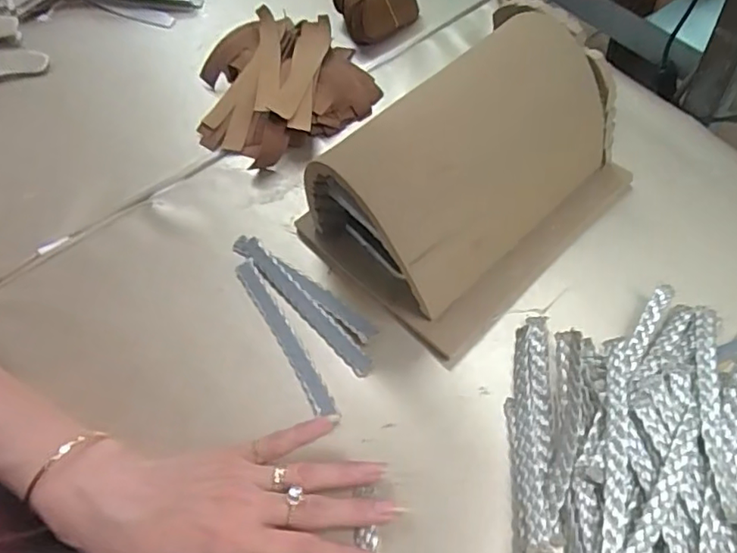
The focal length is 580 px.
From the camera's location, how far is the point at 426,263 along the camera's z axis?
351 mm

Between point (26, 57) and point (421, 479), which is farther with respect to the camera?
point (26, 57)

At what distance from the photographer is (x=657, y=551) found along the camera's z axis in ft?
0.977

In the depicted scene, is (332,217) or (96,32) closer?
(332,217)

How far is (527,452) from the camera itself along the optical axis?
333 mm

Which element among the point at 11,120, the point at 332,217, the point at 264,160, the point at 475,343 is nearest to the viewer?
the point at 475,343

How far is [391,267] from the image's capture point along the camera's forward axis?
401 mm

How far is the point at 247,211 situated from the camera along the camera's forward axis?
1.530ft

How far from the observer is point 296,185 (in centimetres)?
46.9

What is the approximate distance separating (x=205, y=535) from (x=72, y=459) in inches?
3.44

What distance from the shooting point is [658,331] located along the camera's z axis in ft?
1.149

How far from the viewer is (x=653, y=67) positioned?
1.514ft

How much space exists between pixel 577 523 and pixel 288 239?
0.901 ft

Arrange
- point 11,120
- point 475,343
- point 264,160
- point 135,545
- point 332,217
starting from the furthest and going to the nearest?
point 11,120 → point 264,160 → point 332,217 → point 475,343 → point 135,545

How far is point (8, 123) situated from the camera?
563 millimetres

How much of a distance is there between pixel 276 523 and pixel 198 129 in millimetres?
331

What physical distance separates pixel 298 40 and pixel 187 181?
15.5cm

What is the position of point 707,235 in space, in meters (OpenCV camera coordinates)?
(0.245, -0.030, 0.385)

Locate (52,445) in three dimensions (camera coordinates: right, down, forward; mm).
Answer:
(-167, 91, 348)

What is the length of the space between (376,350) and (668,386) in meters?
0.184

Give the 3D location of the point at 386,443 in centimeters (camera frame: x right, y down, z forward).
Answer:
(1.3, 10.2, 36.1)

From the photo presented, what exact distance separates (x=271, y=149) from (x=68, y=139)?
194 mm

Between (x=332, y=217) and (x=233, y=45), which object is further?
(x=233, y=45)
